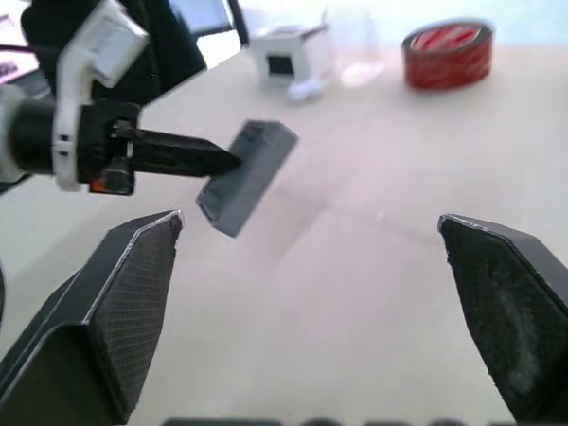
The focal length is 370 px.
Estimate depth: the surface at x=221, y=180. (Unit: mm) 297mm.
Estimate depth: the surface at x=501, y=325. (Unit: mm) 74mm.
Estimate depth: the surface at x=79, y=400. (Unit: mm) 60mm.
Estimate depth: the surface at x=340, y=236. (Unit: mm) 322mm.
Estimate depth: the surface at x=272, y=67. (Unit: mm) 662mm.
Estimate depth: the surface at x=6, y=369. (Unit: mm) 53mm.
